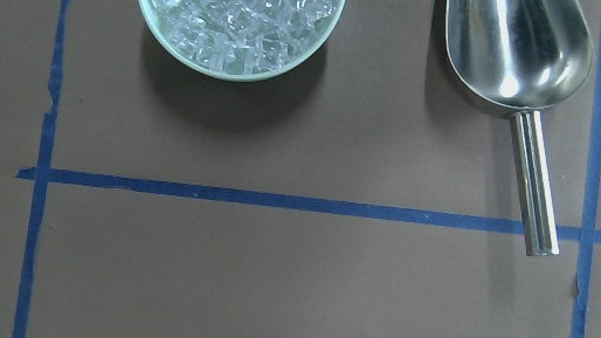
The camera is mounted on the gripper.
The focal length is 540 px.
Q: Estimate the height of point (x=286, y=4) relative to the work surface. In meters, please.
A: Its height is 0.039 m.
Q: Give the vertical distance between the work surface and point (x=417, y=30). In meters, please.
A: It's 0.000 m up.
